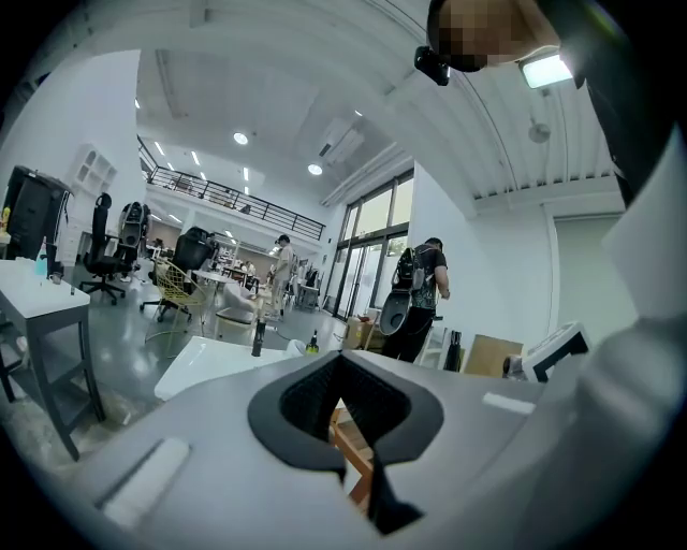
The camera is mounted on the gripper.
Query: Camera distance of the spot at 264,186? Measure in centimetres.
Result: It's roughly 587.7 centimetres from the lens.
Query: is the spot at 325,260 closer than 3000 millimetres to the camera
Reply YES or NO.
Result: NO
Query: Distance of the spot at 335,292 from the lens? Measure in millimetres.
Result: 5456 millimetres or so.
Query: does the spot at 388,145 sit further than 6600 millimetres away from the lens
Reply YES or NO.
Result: NO
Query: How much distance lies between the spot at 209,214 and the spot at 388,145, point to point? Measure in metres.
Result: Roughly 6.318 metres.
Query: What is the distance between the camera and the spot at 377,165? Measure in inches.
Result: Estimated at 168.8 inches.
